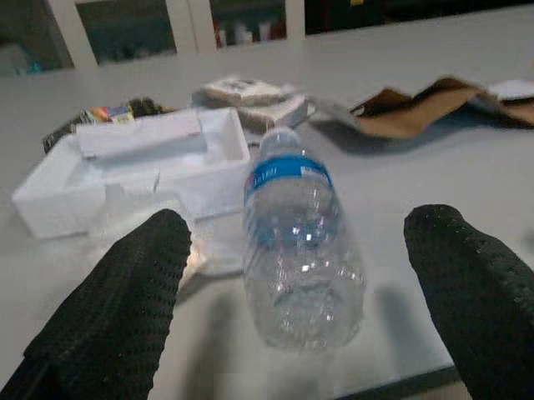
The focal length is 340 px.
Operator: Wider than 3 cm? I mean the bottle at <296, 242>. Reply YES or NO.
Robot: YES
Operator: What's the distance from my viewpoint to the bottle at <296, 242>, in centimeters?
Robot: 13.4 cm
